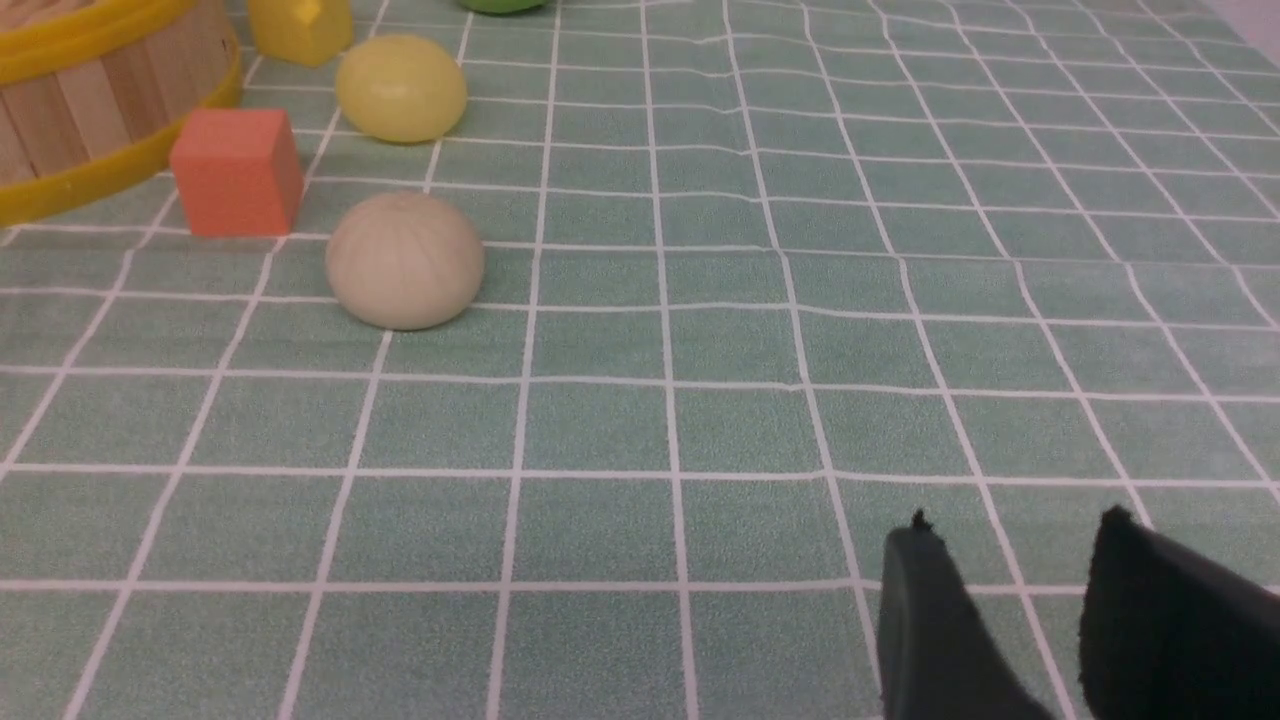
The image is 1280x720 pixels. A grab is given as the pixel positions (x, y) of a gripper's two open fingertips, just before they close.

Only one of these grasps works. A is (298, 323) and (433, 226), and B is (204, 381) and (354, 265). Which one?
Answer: A

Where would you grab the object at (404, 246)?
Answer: [[317, 279], [501, 291]]

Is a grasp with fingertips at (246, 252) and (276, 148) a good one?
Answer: Yes

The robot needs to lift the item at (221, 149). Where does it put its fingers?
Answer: [[175, 195], [324, 196]]

